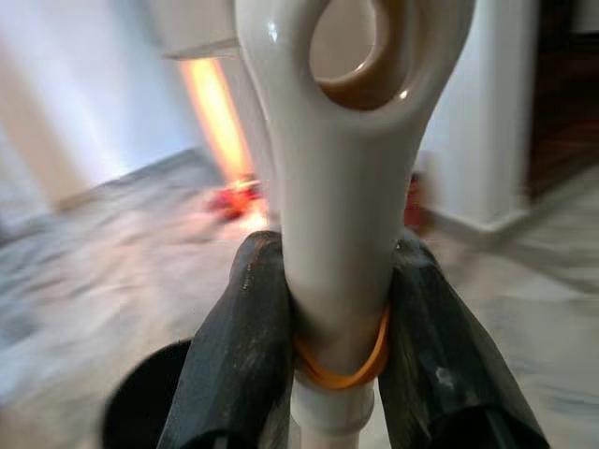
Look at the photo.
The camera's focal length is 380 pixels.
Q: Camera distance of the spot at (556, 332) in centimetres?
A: 92.0 centimetres
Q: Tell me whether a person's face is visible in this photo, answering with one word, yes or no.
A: No
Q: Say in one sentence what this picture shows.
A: A gripper with dark fingers holds a pale, glossy handle with a hole in its end, above a blurry marble-look floor.
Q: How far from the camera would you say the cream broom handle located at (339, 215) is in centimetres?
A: 6.1 centimetres
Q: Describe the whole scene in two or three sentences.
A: Two dark gripper fingers hold a glossy off-white handle upright, with an orange band around it near the fingertips and an oval hole at its top. Behind it is a blurred grey and white marble-look floor with pale walls or furniture. A bright orange glow and some red objects show in the background, and there is a dark area at the upper right.
